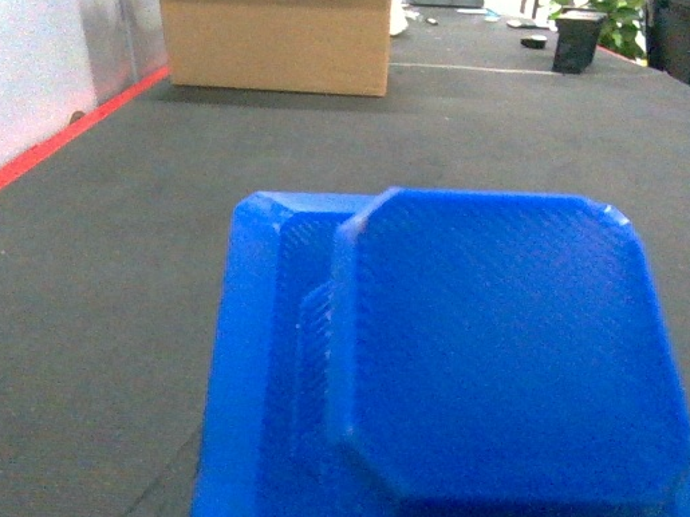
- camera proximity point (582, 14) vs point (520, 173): Point (520, 173)
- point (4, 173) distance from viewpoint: 75.7 cm
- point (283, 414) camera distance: 6.8 cm
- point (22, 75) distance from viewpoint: 81.2 cm
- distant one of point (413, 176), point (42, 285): Point (413, 176)
